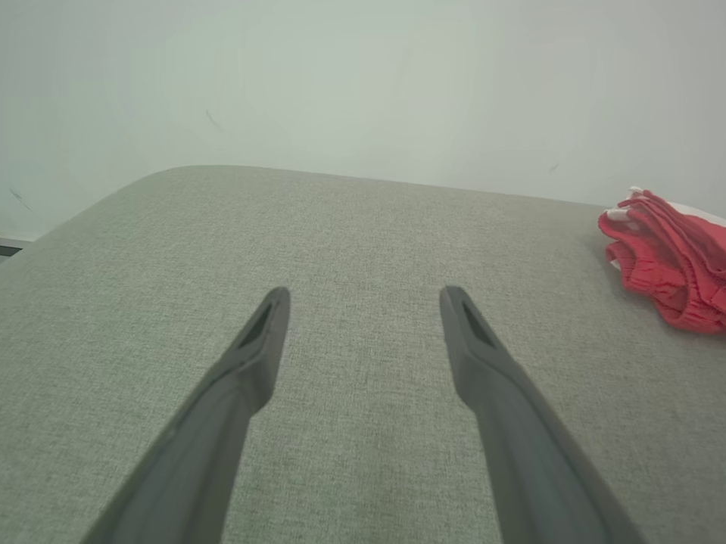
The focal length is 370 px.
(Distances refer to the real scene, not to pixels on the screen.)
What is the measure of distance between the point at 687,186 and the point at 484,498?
2.369 ft

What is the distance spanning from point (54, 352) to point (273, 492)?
0.546 feet

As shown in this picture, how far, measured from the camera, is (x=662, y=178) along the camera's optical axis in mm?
618

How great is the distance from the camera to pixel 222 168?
19.60 inches

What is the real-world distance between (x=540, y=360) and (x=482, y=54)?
1.668 feet

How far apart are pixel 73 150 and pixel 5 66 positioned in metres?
0.167

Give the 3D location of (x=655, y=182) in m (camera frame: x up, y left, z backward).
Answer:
(0.153, -0.500, -0.620)

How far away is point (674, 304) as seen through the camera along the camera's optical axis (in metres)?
0.255

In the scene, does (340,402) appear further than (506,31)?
No

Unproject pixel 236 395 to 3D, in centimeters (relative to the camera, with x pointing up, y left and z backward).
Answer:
(-2.6, 2.6, -7.5)

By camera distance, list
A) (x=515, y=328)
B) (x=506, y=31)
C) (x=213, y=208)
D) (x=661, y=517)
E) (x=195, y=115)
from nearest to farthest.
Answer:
(x=661, y=517)
(x=515, y=328)
(x=213, y=208)
(x=506, y=31)
(x=195, y=115)

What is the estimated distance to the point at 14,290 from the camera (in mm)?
269

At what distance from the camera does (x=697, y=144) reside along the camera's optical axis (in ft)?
1.919

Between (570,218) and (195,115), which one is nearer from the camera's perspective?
(570,218)

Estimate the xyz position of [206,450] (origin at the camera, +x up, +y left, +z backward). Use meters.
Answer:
(-0.031, 0.027, -0.061)

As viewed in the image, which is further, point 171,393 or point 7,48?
point 7,48

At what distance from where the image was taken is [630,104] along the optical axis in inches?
22.34

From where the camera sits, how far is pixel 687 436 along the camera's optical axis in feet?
0.640

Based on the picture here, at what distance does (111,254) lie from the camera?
305 millimetres

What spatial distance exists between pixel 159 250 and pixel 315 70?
1.389 ft

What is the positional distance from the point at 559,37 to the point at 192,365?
0.639 m

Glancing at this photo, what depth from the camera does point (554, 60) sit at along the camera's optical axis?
1.803ft

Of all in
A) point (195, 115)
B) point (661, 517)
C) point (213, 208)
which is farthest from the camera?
point (195, 115)
